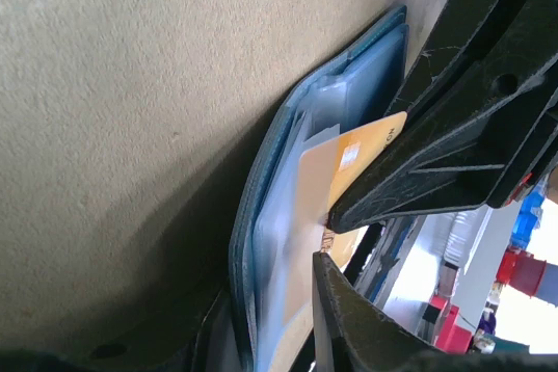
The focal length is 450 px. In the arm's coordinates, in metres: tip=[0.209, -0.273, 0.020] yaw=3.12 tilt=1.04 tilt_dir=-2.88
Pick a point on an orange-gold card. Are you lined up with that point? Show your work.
Orange-gold card: at (345, 156)
Going straight down, the gripper lands at: (280, 259)
Gap right in the image ≈ 0.031 m
Gap up in the image ≈ 0.026 m
Image right, in the arm's axes = (cos(yaw), sin(yaw)) = (cos(3.12), sin(3.12)) = (-1.000, 0.022)
Image up, in the arm's axes = (-sin(yaw), cos(yaw)) = (-0.022, -1.000)
Move = gap right * image right + gap up * image up = 0.031 * (-1.000, 0.022) + 0.026 * (-0.022, -1.000) = (-0.032, -0.025) m
Target = tip + move = (0.209, -0.273) + (-0.032, -0.025) = (0.177, -0.298) m
Length of the move = sqrt((-0.032)^2 + (-0.025)^2) = 0.041 m
Lined up (within 0.02 m)? 0.041 >= 0.02, so no
